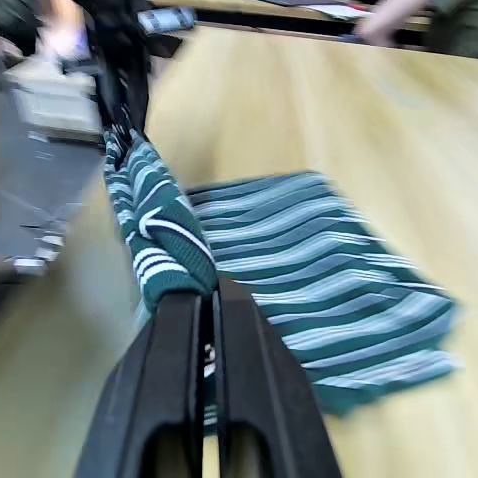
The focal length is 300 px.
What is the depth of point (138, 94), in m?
0.244
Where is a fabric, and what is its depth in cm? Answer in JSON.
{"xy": [360, 320], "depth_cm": 20.0}
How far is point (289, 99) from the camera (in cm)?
47.9
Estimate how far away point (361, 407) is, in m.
0.168
